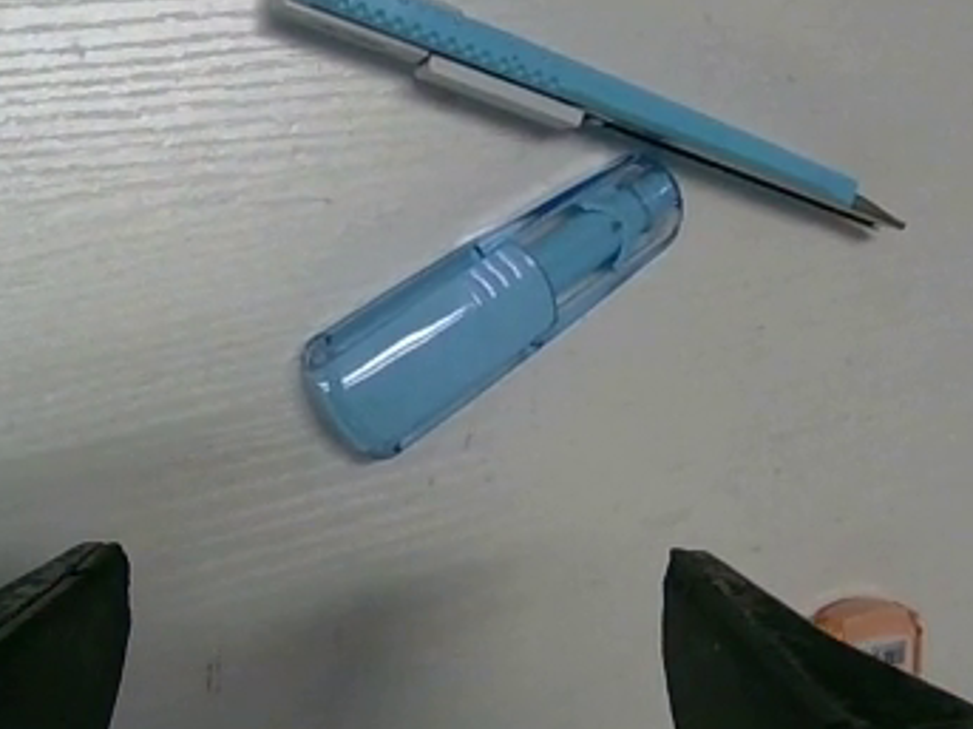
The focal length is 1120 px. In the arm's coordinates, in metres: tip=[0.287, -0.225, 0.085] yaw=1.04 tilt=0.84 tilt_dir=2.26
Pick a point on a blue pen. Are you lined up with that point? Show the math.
Blue pen: pixel (455, 52)
Going straight down, the gripper lands at: (272, 494)
Offset right in the image ≈ 0.031 m
Offset up in the image ≈ 0.082 m
Image right, in the arm's axes = (cos(yaw), sin(yaw)) = (cos(1.04), sin(1.04)) = (0.506, 0.862)
Image up, in the arm's axes = (-sin(yaw), cos(yaw)) = (-0.862, 0.506)
Move = offset right * image right + offset up * image up = 0.031 * (0.506, 0.862) + 0.082 * (-0.862, 0.506) = (-0.055, 0.068) m
New position = tip + move = (0.287, -0.225) + (-0.055, 0.068) = (0.232, -0.157) m
Length of the move = sqrt((-0.055)^2 + 0.068^2) = 0.087 m
Lined up (within 0.02 m)? 0.087 >= 0.02, so no
